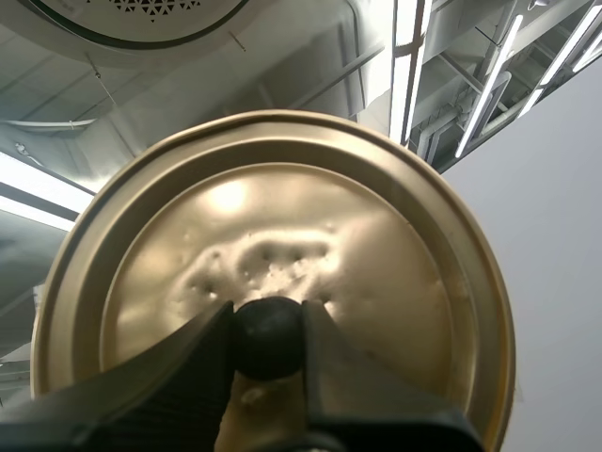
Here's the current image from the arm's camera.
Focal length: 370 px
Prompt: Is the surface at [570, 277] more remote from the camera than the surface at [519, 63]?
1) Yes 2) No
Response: 2) No

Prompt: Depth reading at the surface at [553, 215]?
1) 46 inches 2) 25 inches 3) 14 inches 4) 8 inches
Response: 2) 25 inches

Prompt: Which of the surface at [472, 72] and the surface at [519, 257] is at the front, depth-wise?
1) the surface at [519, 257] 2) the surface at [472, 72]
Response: 1) the surface at [519, 257]

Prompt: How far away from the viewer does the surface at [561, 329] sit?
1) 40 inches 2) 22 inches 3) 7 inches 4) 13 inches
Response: 2) 22 inches

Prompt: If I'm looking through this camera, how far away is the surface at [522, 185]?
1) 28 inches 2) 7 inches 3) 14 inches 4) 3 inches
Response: 1) 28 inches

